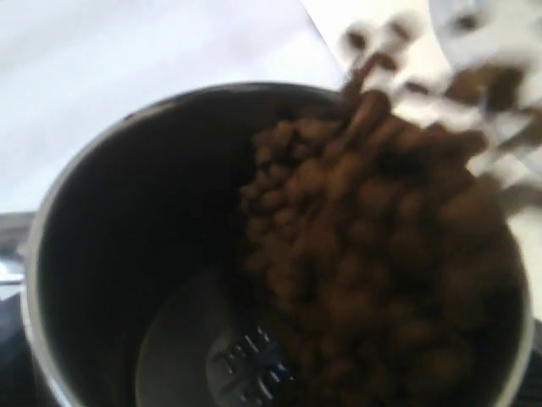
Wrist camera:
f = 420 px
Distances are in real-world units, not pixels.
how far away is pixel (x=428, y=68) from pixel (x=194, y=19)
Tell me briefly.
Estimated: 12.2 inches.

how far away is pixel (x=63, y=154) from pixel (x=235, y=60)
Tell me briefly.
Estimated: 9.5 inches.

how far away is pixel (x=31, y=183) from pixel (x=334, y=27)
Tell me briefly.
Estimated: 16.5 inches.

